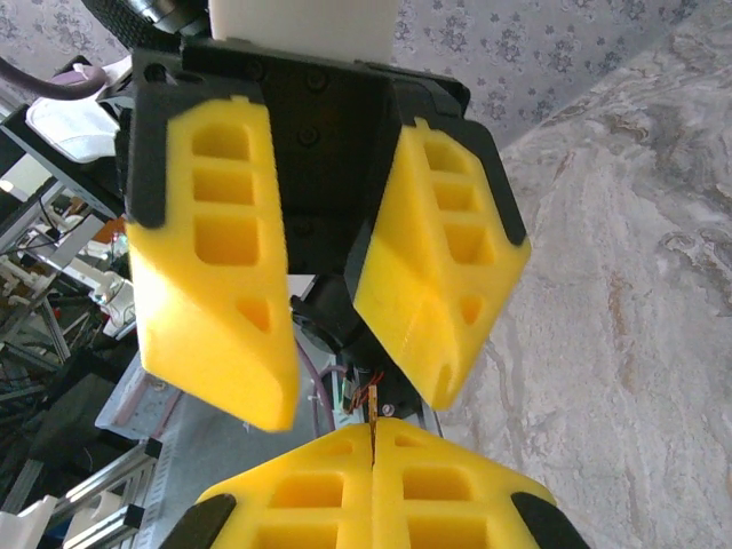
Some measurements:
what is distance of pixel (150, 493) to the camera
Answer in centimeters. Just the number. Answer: 70.1
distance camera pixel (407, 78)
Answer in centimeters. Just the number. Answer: 12.8
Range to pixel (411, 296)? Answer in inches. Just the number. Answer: 3.8
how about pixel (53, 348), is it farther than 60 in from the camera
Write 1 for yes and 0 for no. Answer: 1
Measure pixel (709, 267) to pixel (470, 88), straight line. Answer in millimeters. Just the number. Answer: 441
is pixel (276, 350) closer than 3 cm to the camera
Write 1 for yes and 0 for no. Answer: 0
